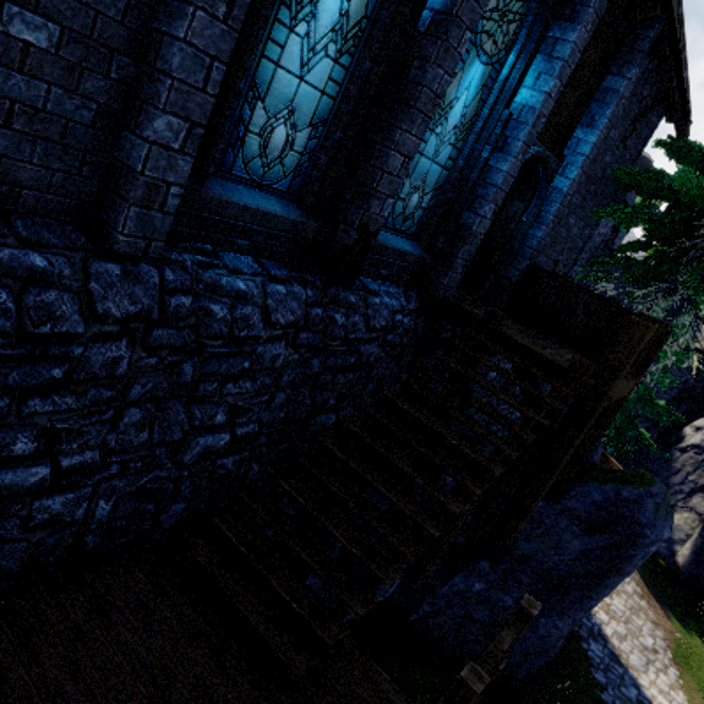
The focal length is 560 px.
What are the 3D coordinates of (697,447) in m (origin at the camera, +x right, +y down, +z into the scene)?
(15.81, 4.36, 26.82)

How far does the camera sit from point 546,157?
10.1 meters

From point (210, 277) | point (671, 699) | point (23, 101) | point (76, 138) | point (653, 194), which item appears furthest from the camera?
point (671, 699)

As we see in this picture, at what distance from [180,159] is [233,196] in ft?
3.34

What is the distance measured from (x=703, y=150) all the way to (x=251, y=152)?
12030mm

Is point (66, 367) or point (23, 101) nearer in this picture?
point (23, 101)

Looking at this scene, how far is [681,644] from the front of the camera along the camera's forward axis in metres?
19.0

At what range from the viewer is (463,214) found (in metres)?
9.12

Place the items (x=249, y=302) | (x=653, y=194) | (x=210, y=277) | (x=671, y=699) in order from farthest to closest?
1. (x=671, y=699)
2. (x=653, y=194)
3. (x=249, y=302)
4. (x=210, y=277)

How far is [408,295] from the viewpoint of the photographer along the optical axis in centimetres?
909

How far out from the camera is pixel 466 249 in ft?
30.0

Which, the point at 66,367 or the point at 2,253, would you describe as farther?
the point at 66,367

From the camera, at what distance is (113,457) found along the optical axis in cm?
508

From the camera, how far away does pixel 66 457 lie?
15.1 feet

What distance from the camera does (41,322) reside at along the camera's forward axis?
399 centimetres

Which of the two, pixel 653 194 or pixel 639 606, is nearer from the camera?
pixel 653 194

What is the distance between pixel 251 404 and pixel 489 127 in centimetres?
541

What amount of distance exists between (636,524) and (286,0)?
1121 centimetres

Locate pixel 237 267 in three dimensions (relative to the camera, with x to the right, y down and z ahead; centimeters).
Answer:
(-119, -87, 573)

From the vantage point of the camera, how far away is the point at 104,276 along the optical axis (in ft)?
14.2

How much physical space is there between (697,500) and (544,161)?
21.7 m

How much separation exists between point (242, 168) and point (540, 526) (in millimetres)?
9268

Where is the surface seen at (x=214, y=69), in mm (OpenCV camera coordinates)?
(-1041, -2114, 4159)
